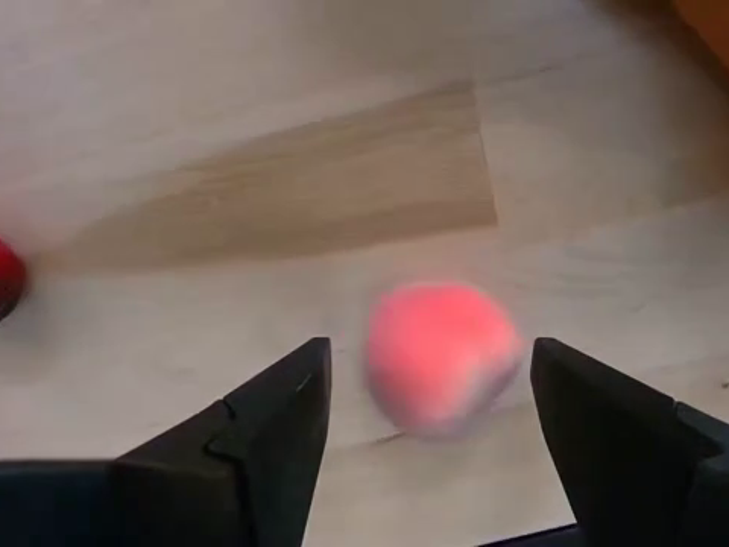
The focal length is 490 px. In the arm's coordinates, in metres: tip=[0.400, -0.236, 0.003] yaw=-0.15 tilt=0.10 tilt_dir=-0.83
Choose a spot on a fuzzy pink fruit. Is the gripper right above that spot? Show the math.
Fuzzy pink fruit: pixel (442, 339)
Where the gripper would land: (435, 338)
Gap right in the picture ≈ 0.002 m
Gap up in the picture ≈ -0.001 m
Picture right, in the arm's axes = (cos(yaw), sin(yaw)) = (cos(-0.15), sin(-0.15)) = (0.989, -0.149)
Picture up, in the arm's axes = (-sin(yaw), cos(yaw)) = (0.149, 0.989)
Move = gap right · picture right + gap up · picture up = 0.002 · (0.989, -0.149) + (-0.001) · (0.149, 0.989) = (0.002, -0.001) m
New position = tip + move = (0.400, -0.236) + (0.002, -0.001) = (0.402, -0.237) m
Distance to move = √(0.002² + (-0.001)²) = 0.002 m
Lined up (within 0.02 m)? 0.002 < 0.02, so yes
